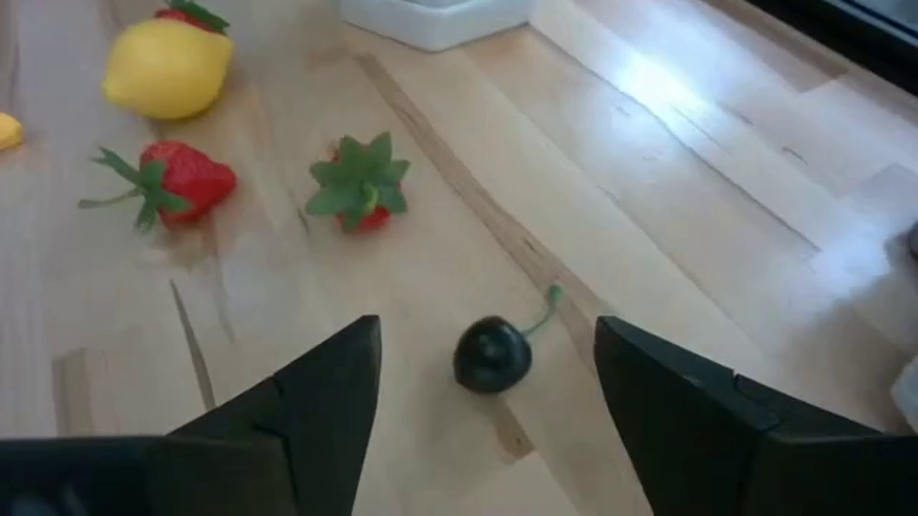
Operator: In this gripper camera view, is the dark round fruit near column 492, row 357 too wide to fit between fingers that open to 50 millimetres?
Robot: No
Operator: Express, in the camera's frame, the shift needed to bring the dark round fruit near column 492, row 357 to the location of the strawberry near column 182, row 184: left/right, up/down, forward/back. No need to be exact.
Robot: 118 millimetres left; 60 millimetres up; 35 millimetres forward
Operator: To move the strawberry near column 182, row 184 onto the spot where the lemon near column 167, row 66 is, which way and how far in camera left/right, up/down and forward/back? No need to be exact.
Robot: 24 millimetres left; 58 millimetres up; 28 millimetres forward
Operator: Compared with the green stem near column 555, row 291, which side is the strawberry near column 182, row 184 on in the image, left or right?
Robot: Left
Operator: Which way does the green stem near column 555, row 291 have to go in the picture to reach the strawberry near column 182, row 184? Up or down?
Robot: Up
